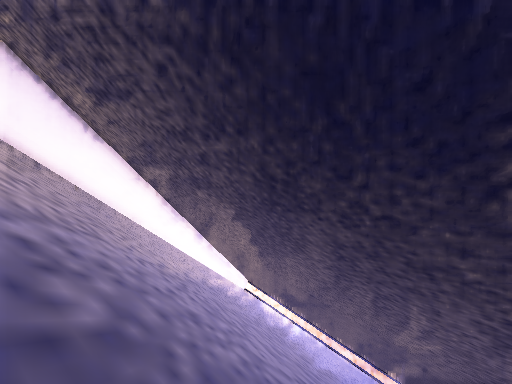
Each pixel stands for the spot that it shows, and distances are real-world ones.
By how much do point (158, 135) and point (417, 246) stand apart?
9.95 inches

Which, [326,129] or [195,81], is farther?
[195,81]

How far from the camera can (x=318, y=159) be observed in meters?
0.108

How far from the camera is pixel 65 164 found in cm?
34.6

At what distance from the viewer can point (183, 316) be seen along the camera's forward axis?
0.076 m

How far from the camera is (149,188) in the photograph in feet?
1.713

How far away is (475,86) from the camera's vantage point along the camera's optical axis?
0.054 metres

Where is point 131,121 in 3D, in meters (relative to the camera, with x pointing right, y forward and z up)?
(-0.148, 0.219, 0.084)

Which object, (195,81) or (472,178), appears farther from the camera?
(195,81)

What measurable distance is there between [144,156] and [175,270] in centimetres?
22.1

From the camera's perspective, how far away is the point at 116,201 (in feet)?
1.496

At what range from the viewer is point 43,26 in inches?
6.21

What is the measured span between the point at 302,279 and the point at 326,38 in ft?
1.401

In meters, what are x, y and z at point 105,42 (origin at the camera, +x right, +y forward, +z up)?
(-0.105, 0.129, 0.105)

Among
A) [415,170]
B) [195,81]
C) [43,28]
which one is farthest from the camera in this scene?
[43,28]

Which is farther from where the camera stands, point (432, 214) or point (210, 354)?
point (432, 214)

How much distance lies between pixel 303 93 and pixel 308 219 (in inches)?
4.61

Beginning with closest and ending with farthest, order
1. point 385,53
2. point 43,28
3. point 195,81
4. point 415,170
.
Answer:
point 385,53 → point 415,170 → point 195,81 → point 43,28

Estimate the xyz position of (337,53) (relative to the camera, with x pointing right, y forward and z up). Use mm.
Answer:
(29, 65, 48)

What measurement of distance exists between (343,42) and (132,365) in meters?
0.101

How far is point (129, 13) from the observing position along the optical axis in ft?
0.325

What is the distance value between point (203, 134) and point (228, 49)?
7.8 cm

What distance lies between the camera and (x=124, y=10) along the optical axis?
0.326 ft
